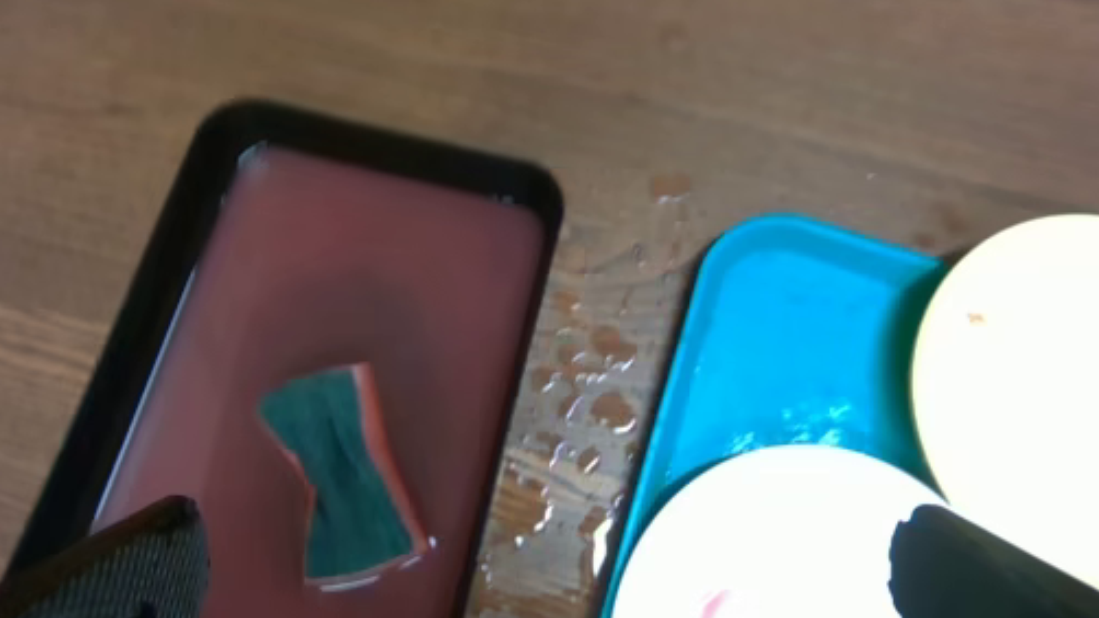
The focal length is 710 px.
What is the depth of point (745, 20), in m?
0.432
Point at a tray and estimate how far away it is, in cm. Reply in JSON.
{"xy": [791, 367], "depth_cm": 36.6}
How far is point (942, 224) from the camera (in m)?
0.397
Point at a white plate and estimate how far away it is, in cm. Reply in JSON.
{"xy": [756, 577], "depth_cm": 33.1}
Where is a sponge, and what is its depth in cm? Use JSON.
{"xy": [318, 410], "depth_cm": 32.0}
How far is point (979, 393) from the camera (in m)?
0.356
